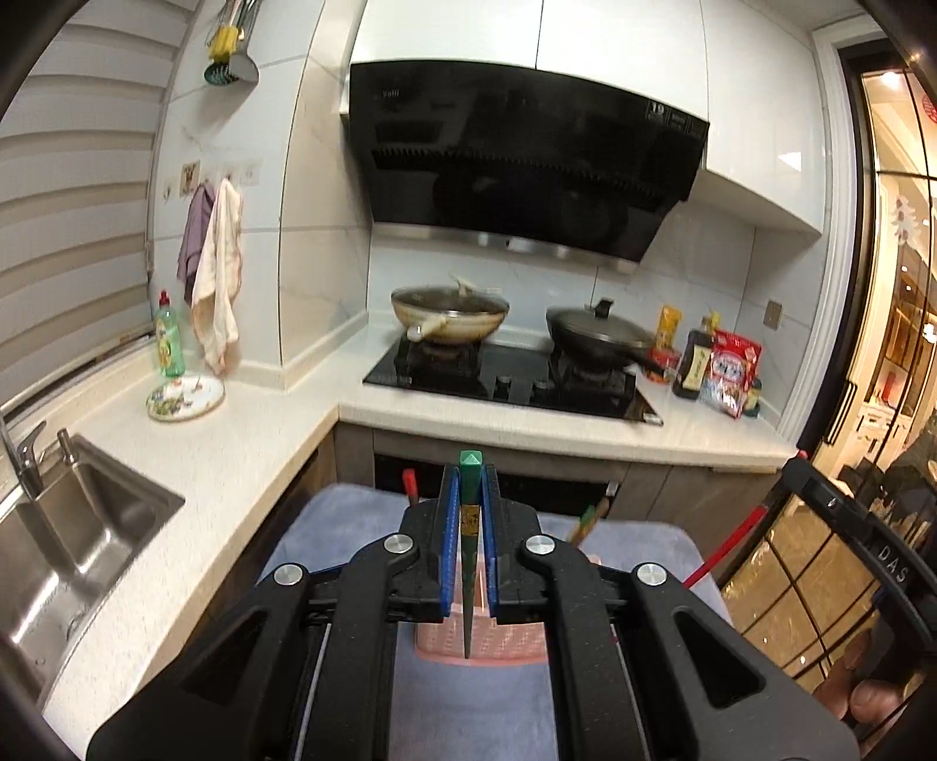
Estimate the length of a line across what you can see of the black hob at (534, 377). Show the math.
Physical size ≈ 72.3 cm
Edges: (383, 357), (640, 392)
Size in pixels = sqrt((640 - 383)^2 + (392 - 357)^2) = 259 px
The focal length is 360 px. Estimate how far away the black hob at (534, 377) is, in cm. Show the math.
Depth = focal length * physical size / size in pixels = 360 * 72.3 / 259 = 100.5 cm
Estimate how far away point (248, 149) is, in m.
0.537
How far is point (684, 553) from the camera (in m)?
0.510
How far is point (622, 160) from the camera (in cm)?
70.3
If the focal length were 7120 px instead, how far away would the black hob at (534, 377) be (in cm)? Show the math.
Depth = focal length * physical size / size in pixels = 7120 * 72.3 / 259 = 1987.6 cm
